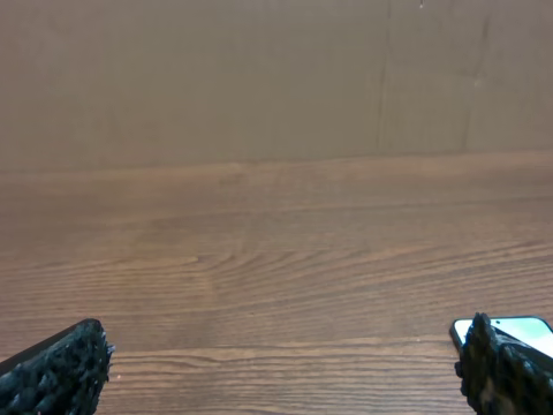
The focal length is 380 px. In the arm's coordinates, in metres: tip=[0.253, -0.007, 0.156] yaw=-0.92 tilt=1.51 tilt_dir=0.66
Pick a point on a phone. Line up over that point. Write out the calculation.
Phone: at (537, 333)
Where the gripper would land: below the image
Offset right in the image ≈ 0.188 m
Offset up in the image ≈ 0.136 m
Image right, in the arm's axes = (cos(yaw), sin(yaw)) = (cos(-0.92), sin(-0.92)) = (0.606, -0.796)
Image up, in the arm's axes = (-sin(yaw), cos(yaw)) = (0.796, 0.606)
Move = offset right × image right + offset up × image up = 0.188 × (0.606, -0.796) + 0.136 × (0.796, 0.606) = (0.222, -0.067) m
Target = tip + move = (0.253, -0.007) + (0.222, -0.067) = (0.475, -0.074) m
Length of the move = √(0.222² + (-0.067)²) = 0.232 m
Lined up before moving (within 0.02 m)? 0.232 ≥ 0.02, so no
